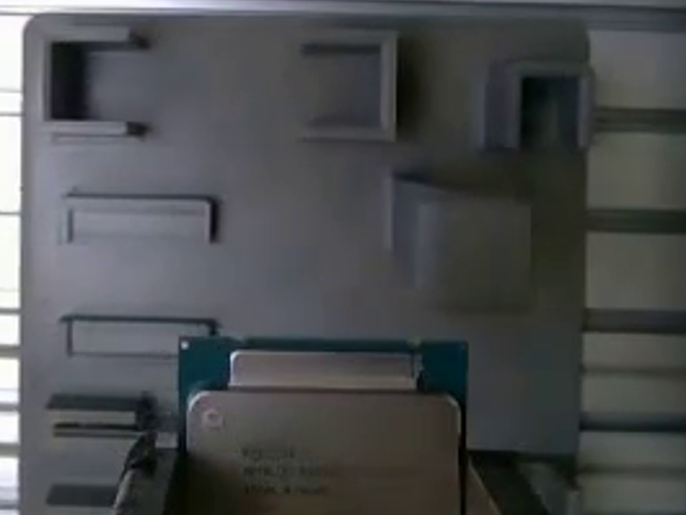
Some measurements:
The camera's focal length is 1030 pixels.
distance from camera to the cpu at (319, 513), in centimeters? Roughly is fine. The estimated depth of the cpu at (319, 513) from the camera is 16 centimeters.
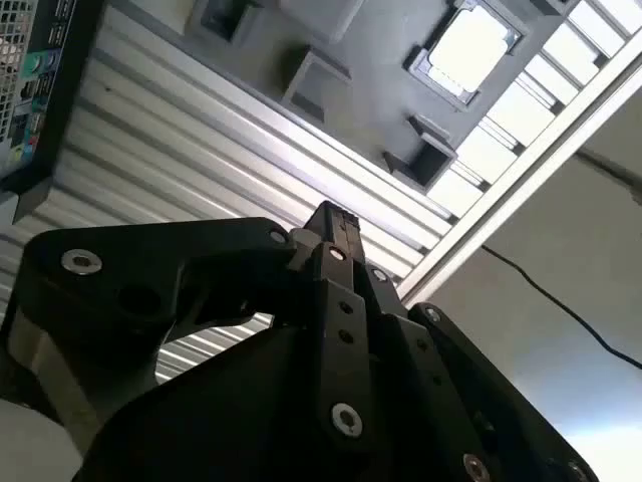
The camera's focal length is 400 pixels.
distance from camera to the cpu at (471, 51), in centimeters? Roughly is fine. The estimated depth of the cpu at (471, 51) from the camera is 27 centimeters.
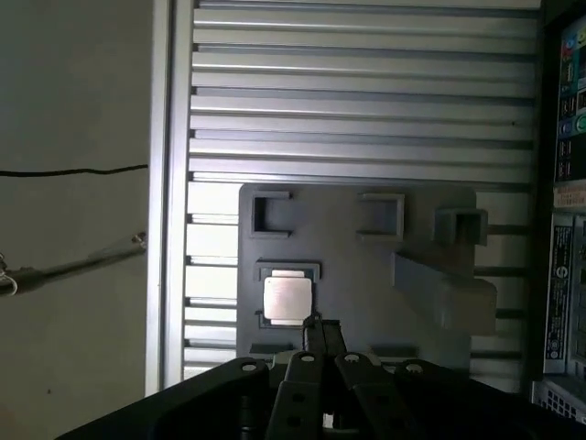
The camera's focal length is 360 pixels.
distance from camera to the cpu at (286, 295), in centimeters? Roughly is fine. The estimated depth of the cpu at (286, 295) from the camera is 32 centimeters.
